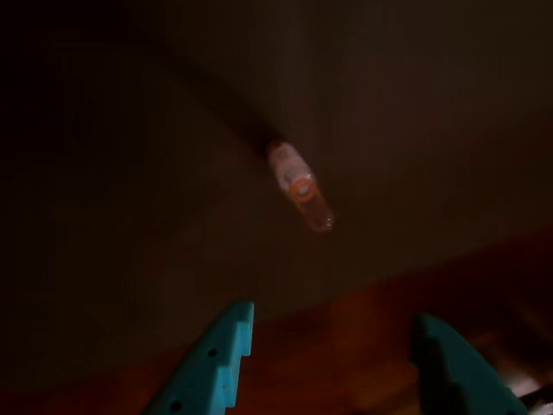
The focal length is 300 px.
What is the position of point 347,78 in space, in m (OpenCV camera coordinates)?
(0.043, -0.067, 0.135)

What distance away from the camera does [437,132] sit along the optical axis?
0.160m

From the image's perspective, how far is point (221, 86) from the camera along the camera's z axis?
136 millimetres

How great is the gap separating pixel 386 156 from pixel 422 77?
4.1cm

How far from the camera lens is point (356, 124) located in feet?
0.496

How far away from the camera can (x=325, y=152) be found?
16.0 cm

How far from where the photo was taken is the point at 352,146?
16.0 centimetres

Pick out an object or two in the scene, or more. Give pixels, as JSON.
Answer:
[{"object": "vial", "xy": [299, 188]}]

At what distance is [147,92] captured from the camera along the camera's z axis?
0.450 ft

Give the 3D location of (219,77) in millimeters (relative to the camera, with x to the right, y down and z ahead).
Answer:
(-15, -66, 133)

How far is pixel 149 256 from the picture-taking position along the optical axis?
183mm

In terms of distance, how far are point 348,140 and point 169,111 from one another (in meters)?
0.091

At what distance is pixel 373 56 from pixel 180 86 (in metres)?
0.085

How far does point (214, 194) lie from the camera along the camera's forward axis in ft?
0.541

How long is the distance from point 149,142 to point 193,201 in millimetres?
37
